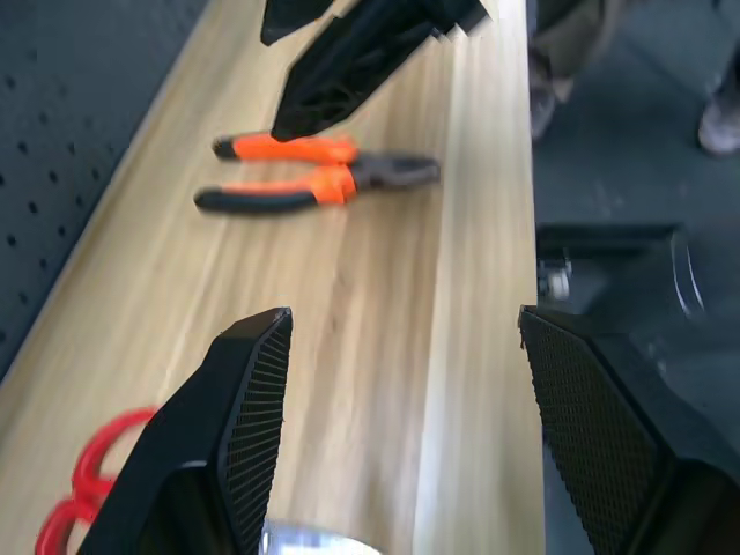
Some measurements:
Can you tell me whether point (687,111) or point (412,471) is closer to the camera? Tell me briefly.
Point (412,471) is nearer.

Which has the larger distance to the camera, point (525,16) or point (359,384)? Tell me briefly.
Point (525,16) lies farther out.

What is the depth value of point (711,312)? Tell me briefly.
Approximately 0.352 m.

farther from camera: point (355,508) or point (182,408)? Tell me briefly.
It would be point (355,508).

